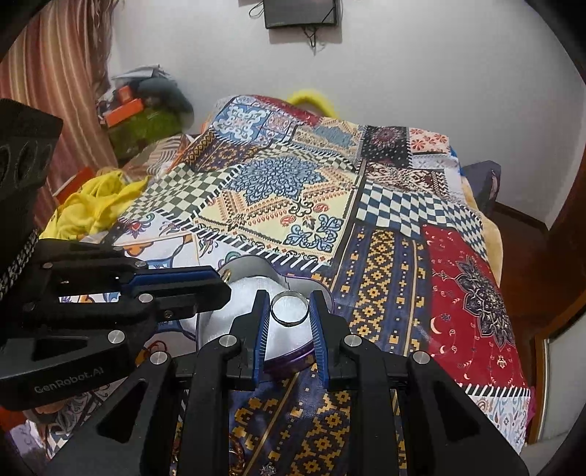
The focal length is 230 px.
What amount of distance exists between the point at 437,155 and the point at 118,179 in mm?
937

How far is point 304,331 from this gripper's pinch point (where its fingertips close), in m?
0.032

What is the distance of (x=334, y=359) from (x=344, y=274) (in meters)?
0.134

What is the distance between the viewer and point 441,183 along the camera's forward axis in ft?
1.408

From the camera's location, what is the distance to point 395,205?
268mm

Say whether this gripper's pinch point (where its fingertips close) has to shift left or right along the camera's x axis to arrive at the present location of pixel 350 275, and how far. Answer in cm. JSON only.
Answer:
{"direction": "right", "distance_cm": 5.7}

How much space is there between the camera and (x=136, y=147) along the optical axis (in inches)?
48.97

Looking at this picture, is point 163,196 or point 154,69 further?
point 154,69

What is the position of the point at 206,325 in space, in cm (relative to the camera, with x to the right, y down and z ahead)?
(-5.9, 6.2, 15.3)

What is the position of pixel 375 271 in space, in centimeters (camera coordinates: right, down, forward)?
(8.2, 2.7, 19.3)

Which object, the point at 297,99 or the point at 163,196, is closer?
the point at 163,196

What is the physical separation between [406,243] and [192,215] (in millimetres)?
251

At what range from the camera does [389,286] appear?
0.180 meters

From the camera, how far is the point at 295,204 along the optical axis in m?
0.259

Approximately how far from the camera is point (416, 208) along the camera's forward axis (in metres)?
0.273

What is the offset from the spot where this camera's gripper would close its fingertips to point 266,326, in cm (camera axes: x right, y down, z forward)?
(-1.0, 0.2, -3.2)

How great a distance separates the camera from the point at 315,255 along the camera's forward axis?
21.8cm

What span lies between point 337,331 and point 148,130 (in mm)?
1722

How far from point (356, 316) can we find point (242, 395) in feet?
0.350

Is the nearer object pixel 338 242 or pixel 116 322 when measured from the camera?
pixel 116 322

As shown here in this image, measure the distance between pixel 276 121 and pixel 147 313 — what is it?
566 mm

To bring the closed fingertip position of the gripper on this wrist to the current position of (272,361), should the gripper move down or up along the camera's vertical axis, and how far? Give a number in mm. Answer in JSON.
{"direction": "down", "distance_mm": 36}

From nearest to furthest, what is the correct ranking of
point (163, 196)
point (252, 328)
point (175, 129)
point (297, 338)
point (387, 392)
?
point (387, 392) < point (252, 328) < point (297, 338) < point (163, 196) < point (175, 129)

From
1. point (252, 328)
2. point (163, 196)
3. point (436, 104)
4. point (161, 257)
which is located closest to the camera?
point (252, 328)

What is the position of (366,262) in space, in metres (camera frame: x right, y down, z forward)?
(0.075, 0.019, 0.201)

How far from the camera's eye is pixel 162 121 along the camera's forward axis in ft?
4.313

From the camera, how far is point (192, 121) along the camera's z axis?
1490mm
